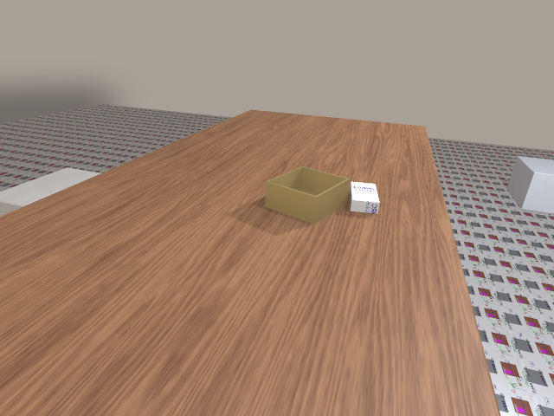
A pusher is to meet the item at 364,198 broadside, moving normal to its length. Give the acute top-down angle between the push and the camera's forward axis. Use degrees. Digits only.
81

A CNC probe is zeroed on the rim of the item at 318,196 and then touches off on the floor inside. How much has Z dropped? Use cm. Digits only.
3.4

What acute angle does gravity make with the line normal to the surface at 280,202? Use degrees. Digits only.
90

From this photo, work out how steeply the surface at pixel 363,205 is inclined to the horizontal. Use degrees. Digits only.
89

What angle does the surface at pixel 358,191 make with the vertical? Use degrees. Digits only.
90

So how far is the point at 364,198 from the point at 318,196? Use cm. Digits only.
8.5

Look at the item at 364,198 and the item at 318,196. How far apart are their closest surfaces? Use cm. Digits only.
0.4

